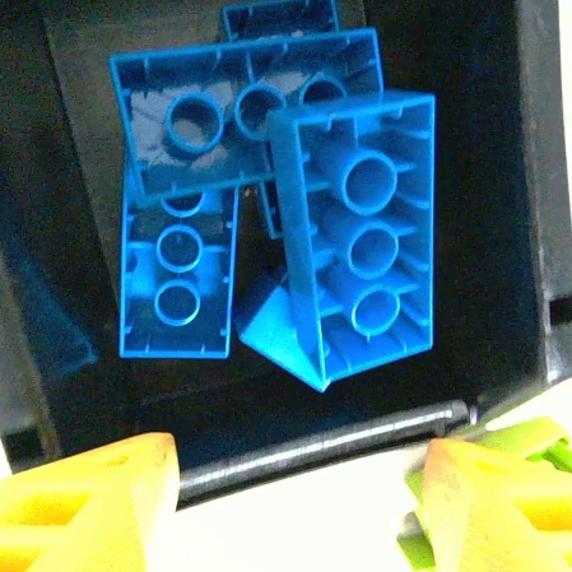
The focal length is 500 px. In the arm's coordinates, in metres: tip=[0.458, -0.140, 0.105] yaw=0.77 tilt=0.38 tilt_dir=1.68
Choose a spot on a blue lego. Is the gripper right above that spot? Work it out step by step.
Blue lego: at (195, 105)
Where the gripper would land: (243, 339)
Error right in the picture: about -0.016 m
Error up in the picture: about 0.071 m
Picture right, in the arm's axes = (cos(yaw), sin(yaw)) = (cos(0.77), sin(0.77)) = (0.718, 0.696)
Picture up, in the arm's axes = (-sin(yaw), cos(yaw)) = (-0.696, 0.718)
Move = error right * picture right + error up * picture up = -0.016 * (0.718, 0.696) + 0.071 * (-0.696, 0.718) = (-0.061, 0.040) m
Goal = tip + move = (0.458, -0.140) + (-0.061, 0.040) = (0.397, -0.100) m
Length of the move = sqrt((-0.061)^2 + 0.040^2) = 0.073 m
Lined up (within 0.02 m)? 0.073 >= 0.02, so no
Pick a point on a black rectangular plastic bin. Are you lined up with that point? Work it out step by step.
Black rectangular plastic bin: at (14, 134)
Where the gripper would land: (243, 339)
Error right in the picture: about -0.053 m
Error up in the picture: about 0.061 m
Picture right, in the arm's axes = (cos(yaw), sin(yaw)) = (cos(0.77), sin(0.77)) = (0.718, 0.696)
Picture up, in the arm's axes = (-sin(yaw), cos(yaw)) = (-0.696, 0.718)
Move = error right * picture right + error up * picture up = -0.053 * (0.718, 0.696) + 0.061 * (-0.696, 0.718) = (-0.081, 0.007) m
Goal = tip + move = (0.458, -0.140) + (-0.081, 0.007) = (0.377, -0.133) m
Length of the move = sqrt((-0.081)^2 + 0.007^2) = 0.081 m
Lined up (within 0.02 m)? 0.081 >= 0.02, so no
